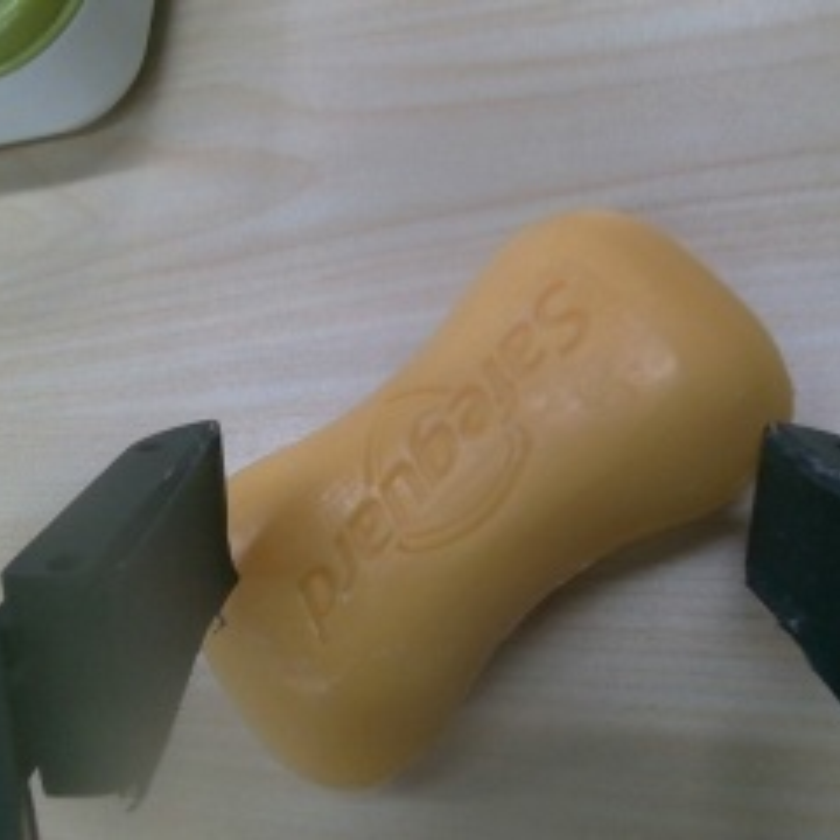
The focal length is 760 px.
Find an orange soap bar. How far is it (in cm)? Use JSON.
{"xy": [561, 432], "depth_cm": 10.1}
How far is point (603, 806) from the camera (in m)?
0.112
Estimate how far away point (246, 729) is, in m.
0.131
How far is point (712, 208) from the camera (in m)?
0.132
